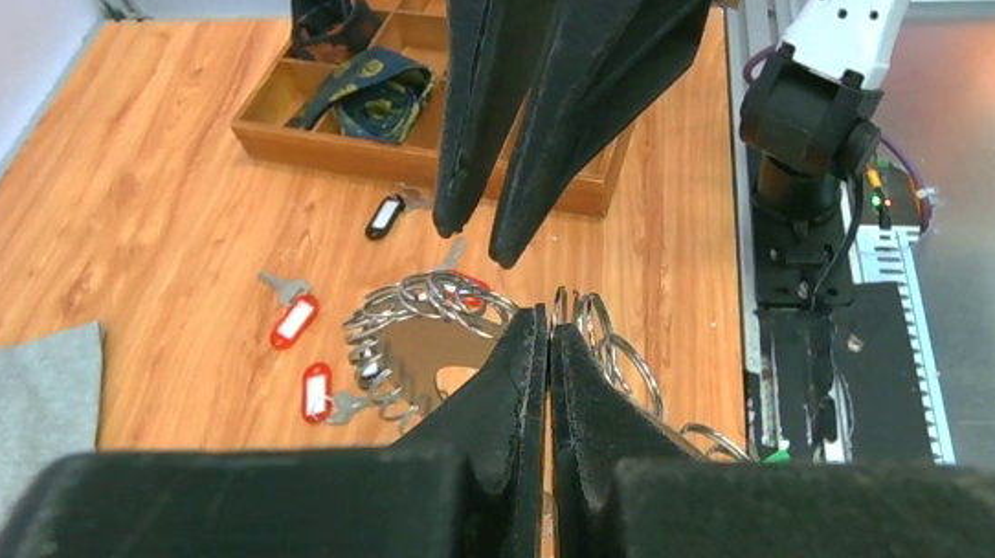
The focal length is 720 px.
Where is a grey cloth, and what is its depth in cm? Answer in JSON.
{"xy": [22, 399], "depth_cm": 53.8}
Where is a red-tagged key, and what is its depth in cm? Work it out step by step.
Location: (316, 377)
Endpoints: (317, 364), (317, 423)
Size in pixels = 423 - 364 = 59 px
Real size: about 4.5 cm
Distance from the camera = focal length * real size / size in pixels = 720 * 4.5 / 59 = 54.9 cm
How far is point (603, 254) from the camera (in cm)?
58.0
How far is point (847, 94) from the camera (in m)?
0.449
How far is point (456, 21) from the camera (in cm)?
14.6
